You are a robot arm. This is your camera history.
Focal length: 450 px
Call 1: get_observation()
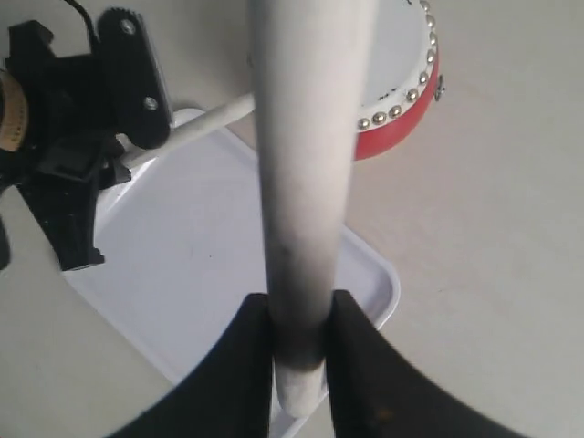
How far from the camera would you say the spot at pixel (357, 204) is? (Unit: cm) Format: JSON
{"result_cm": 39.2}
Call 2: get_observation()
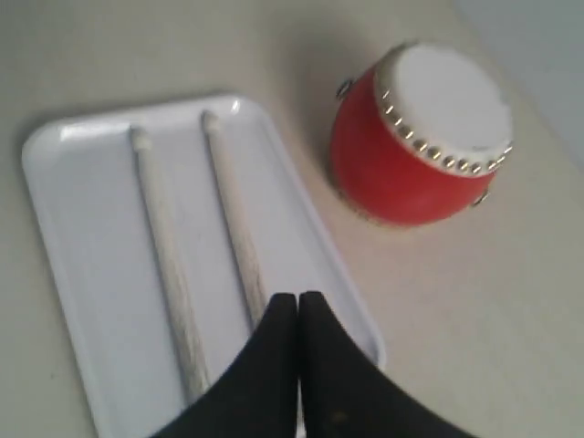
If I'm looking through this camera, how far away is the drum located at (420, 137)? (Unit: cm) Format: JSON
{"result_cm": 30.5}
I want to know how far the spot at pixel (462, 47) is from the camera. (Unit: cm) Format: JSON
{"result_cm": 58.5}
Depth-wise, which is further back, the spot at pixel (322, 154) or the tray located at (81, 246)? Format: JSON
{"result": "spot at pixel (322, 154)"}
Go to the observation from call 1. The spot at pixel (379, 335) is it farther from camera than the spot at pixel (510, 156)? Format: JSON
{"result": false}
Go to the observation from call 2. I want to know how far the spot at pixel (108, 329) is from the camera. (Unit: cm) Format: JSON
{"result_cm": 28.6}
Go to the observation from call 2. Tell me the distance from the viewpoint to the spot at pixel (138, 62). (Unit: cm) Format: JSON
{"result_cm": 39.2}
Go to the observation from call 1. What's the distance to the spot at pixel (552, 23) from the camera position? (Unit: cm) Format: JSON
{"result_cm": 40.2}
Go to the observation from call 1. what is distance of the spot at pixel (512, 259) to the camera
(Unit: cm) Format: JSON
{"result_cm": 37.7}
